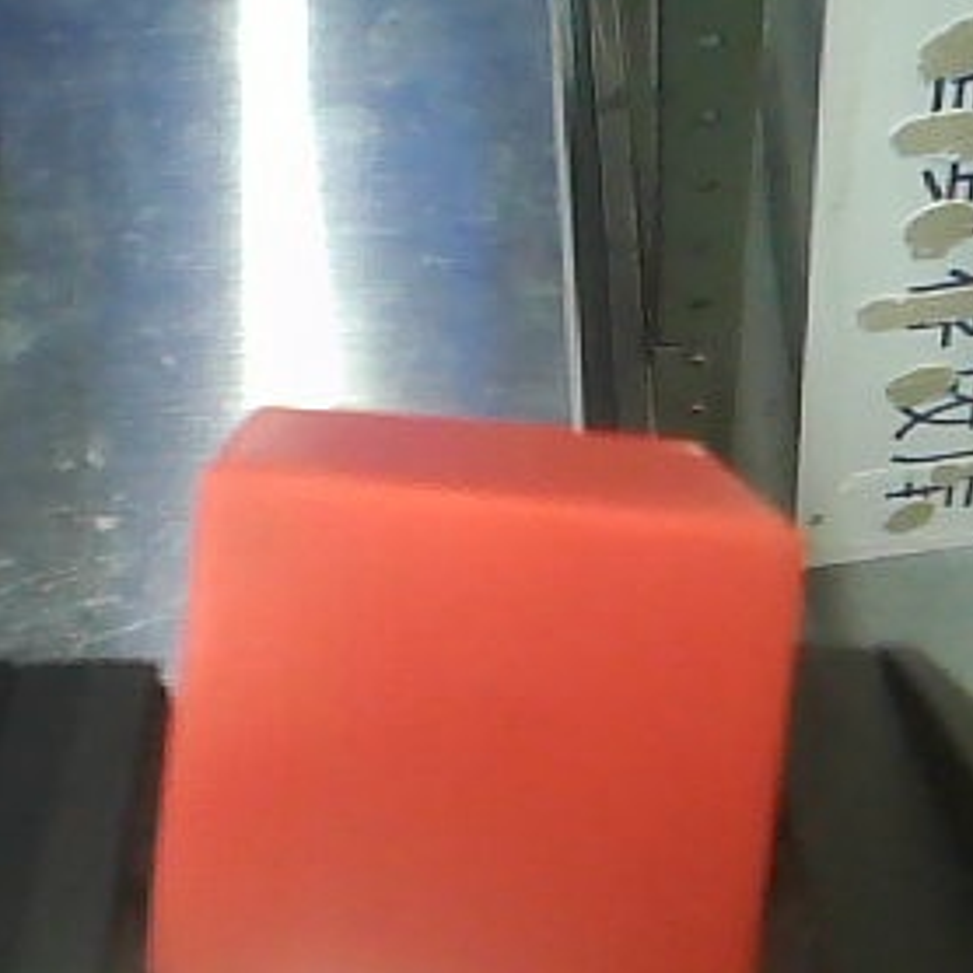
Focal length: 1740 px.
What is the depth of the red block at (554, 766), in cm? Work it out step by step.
Actual size ≈ 3.1 cm
Opposite edges: (174, 726), (776, 790)
Size in pixels = √((776 - 174)² + (790 - 726)²) = 605 px
Depth = focal length × actual size / size in pixels = 1740 × 3.1 / 605 = 8.9 cm
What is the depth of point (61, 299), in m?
0.370
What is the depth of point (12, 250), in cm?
38.1
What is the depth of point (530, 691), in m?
0.090
